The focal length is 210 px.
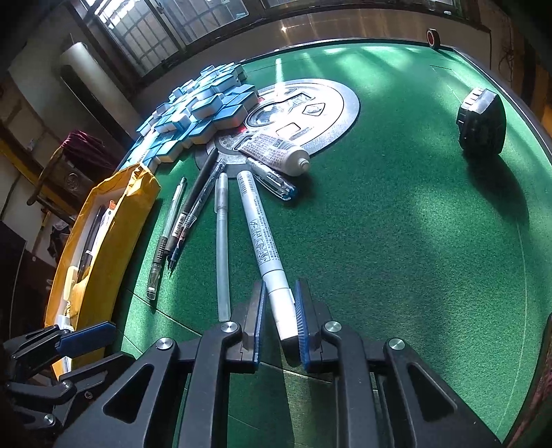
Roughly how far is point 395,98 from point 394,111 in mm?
37

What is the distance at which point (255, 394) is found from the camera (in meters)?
0.10

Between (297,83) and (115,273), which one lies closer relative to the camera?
(115,273)

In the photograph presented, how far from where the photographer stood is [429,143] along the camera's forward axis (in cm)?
14.6

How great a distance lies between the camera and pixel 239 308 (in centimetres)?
9.5

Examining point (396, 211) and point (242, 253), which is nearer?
point (396, 211)

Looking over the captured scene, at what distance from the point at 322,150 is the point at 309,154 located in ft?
0.04

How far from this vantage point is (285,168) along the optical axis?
167mm

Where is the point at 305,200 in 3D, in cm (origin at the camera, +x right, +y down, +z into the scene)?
(2.2, -2.6, 16.4)

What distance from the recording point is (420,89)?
188 millimetres

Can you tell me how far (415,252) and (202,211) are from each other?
18.6 centimetres

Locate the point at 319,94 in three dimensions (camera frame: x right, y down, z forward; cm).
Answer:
(5.8, -18.9, 23.9)

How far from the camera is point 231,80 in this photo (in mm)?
321

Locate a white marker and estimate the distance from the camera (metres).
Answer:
(262, 238), 0.143 metres

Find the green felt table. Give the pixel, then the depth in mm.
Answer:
(397, 241), 122 mm

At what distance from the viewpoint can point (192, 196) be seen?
206 millimetres

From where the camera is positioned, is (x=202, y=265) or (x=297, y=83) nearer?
(x=202, y=265)

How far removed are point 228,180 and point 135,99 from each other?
1.99 meters

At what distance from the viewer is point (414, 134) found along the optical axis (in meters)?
0.16
